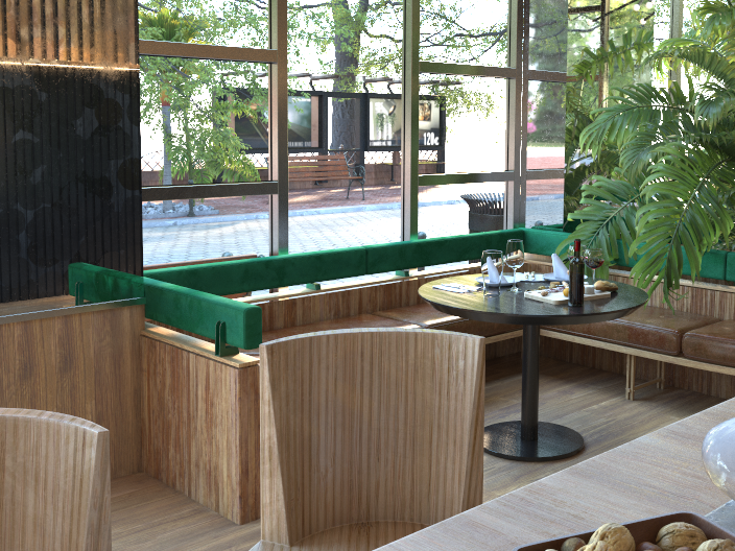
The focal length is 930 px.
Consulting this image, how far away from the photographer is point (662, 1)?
7278 millimetres

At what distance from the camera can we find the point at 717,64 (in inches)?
216

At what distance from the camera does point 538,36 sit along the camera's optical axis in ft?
19.8

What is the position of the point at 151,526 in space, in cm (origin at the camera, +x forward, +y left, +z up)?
(373, 81, -95)

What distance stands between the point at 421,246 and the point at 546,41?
5.53ft

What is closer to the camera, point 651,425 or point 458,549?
point 458,549

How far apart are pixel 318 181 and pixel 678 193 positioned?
2042mm

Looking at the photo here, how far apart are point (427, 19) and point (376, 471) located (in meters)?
4.17

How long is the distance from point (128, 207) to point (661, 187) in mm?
2881

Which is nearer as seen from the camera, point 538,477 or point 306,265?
point 538,477

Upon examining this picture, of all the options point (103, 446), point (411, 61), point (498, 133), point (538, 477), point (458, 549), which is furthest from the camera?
point (498, 133)

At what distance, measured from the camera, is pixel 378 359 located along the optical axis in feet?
6.49

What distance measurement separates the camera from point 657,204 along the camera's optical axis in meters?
5.10

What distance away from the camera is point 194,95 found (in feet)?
15.4

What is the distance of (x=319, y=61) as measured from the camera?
5.16 meters

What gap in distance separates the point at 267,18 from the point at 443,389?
135 inches

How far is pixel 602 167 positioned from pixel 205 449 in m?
3.61

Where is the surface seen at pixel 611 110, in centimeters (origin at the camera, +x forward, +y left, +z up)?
(577, -156, 106)

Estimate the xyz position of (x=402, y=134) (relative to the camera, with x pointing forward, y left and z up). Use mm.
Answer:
(5629, -213, 865)

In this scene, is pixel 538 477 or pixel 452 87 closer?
pixel 538 477

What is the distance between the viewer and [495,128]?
6163 millimetres

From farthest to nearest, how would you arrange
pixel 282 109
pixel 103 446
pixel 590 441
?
pixel 282 109 > pixel 590 441 > pixel 103 446

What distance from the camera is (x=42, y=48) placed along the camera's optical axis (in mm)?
3765
